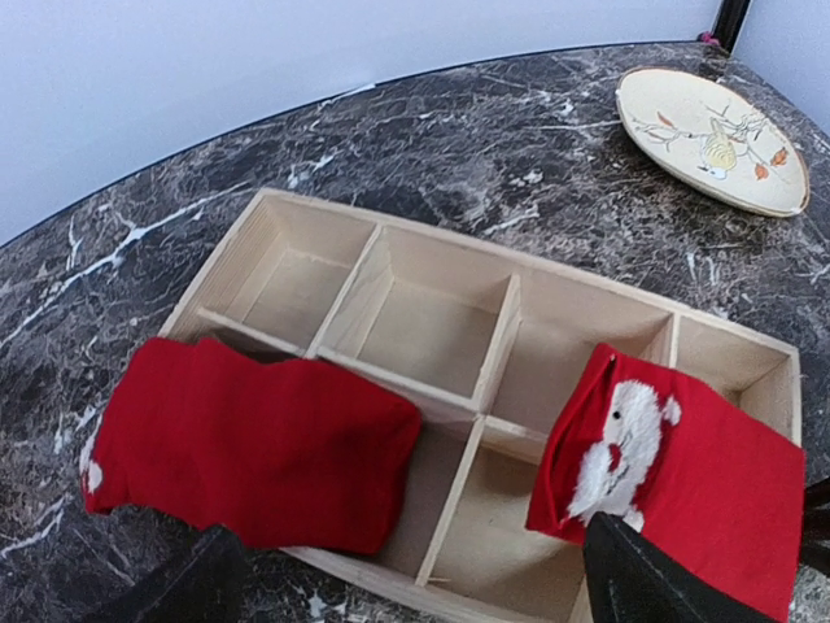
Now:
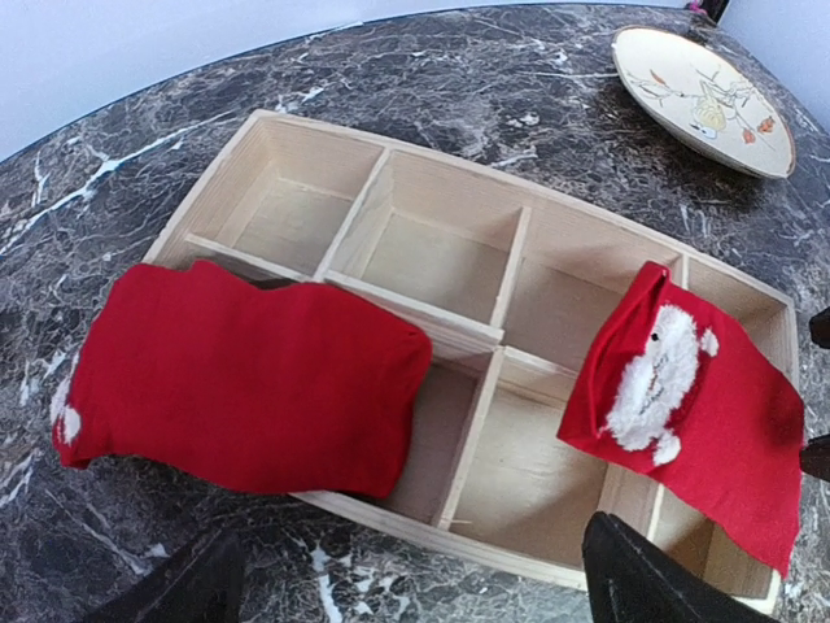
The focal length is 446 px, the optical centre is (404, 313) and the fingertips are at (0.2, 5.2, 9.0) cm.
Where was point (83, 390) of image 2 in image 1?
[105, 447]
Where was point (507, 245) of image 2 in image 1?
[497, 312]
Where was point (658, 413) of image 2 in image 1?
[624, 490]
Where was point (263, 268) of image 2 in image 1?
[265, 341]
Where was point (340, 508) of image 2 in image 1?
[326, 564]
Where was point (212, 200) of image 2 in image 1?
[222, 275]
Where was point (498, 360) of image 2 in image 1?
[478, 429]
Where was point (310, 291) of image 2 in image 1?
[302, 367]
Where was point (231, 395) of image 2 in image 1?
[229, 460]
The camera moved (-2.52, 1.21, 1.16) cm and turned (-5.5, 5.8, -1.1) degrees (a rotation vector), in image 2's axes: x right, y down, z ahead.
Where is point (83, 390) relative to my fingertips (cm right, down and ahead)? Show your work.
Match in image 1: (105, 447)
Lens distortion: too large to triangulate
Depth by eye: about 13.9 cm
Right of the camera: about -12.3 cm
Down from the camera: about 2.9 cm
From the fingertips = (right, down, depth) - fingertips = (-12.3, 2.9, 13.9) - (0.2, 5.2, 9.0) = (-12.5, -2.3, 4.9) cm
Would the fingertips close on that exact spot? no
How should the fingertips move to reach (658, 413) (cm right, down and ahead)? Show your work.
Match in image 1: (624, 490)
Lens distortion: significant, but it mostly cancels in the depth
With the camera's turn undone = (624, 490) rotated by (5.5, -5.8, 1.1) degrees = (562, 439)
Disparity in x = 562 - 658 = -96 px
Pixels from centre = 562 - 404 = 158 px
Depth = (focal length * move right - pixels from centre * move ahead) / disparity = (446 * (-2.52) - 158 * 1.16) / (-96) = (-1123.92 - 183.28) / (-96) = -1307.2 / (-96) = 13.6 cm
Right of the camera: about 8.9 cm
Down from the camera: about 3.5 cm
From the fingertips = (right, down, depth) - fingertips = (8.9, 3.5, 13.6) - (0.2, 5.2, 9.0) = (8.7, -1.7, 4.6) cm
Would the fingertips close on that exact spot? no
